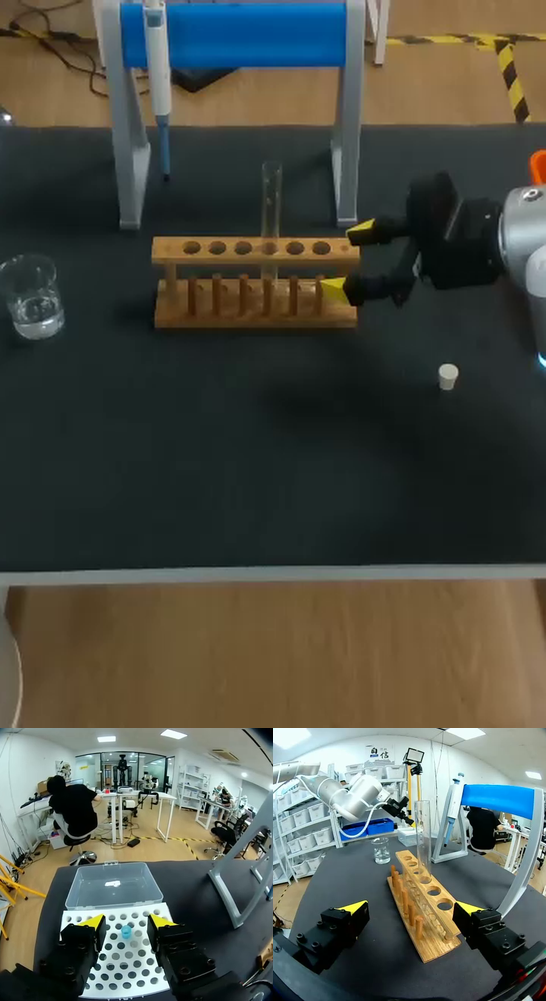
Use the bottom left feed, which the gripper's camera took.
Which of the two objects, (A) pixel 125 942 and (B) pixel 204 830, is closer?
(A) pixel 125 942

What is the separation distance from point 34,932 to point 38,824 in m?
2.00

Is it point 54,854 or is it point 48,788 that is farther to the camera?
point 54,854

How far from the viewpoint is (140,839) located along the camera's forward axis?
6.245ft

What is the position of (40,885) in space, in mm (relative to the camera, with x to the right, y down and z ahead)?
(-1127, 233, 1072)

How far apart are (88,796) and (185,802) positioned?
3.91 m

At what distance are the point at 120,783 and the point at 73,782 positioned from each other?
1383 mm

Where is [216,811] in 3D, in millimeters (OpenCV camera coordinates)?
(3299, -2188, 3793)

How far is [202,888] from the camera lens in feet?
0.82

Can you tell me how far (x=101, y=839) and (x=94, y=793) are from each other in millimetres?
890

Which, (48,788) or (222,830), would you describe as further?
(222,830)

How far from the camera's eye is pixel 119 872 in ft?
0.76

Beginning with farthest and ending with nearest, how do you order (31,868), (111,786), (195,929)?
(111,786)
(31,868)
(195,929)

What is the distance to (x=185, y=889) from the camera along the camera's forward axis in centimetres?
24.5

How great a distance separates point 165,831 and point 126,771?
1710 millimetres

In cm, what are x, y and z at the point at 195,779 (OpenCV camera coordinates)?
(227.6, -314.2, 327.0)

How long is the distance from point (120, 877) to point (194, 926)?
0.556ft

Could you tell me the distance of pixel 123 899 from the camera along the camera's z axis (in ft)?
0.67

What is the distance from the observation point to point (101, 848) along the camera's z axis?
1.67 metres

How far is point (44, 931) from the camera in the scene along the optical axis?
0.468 ft

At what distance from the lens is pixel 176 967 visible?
4.5 centimetres

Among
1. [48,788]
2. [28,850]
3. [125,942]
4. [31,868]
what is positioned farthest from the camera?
[28,850]

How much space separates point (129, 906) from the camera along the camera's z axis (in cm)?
13.8
